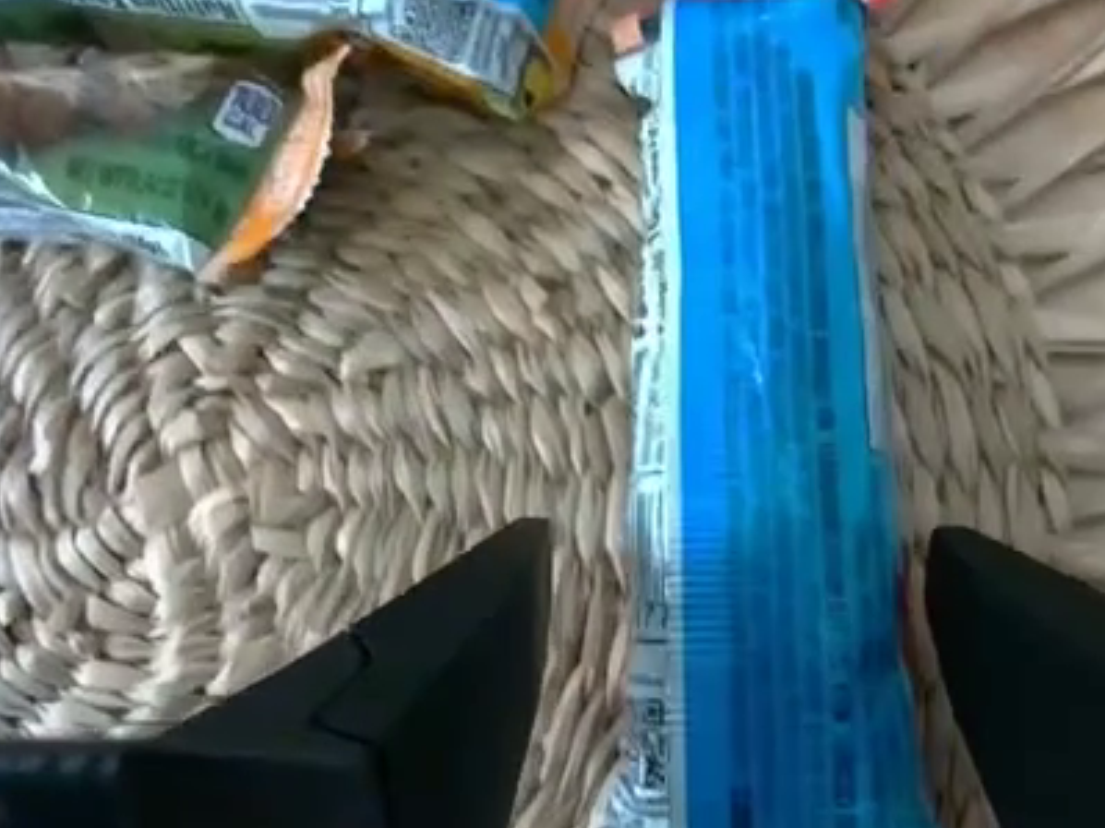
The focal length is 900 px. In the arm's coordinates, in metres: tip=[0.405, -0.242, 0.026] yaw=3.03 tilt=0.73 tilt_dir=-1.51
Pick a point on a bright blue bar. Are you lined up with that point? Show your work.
Bright blue bar: pixel (754, 408)
Spot straight below the gripper: (758, 570)
Error right in the image ≈ 0.001 m
Error up in the image ≈ 0.017 m
Image right, in the arm's axes = (cos(yaw), sin(yaw)) = (cos(3.03), sin(3.03)) = (-0.994, 0.111)
Image up, in the arm's axes = (-sin(yaw), cos(yaw)) = (-0.111, -0.994)
Move = error right × image right + error up × image up = 0.001 × (-0.994, 0.111) + 0.017 × (-0.111, -0.994) = (-0.003, -0.017) m
New position = tip + move = (0.405, -0.242) + (-0.003, -0.017) = (0.402, -0.259) m
Length of the move = √((-0.003)² + (-0.017)²) = 0.017 m
Lined up (within 0.02 m)? 0.017 < 0.02, so yes
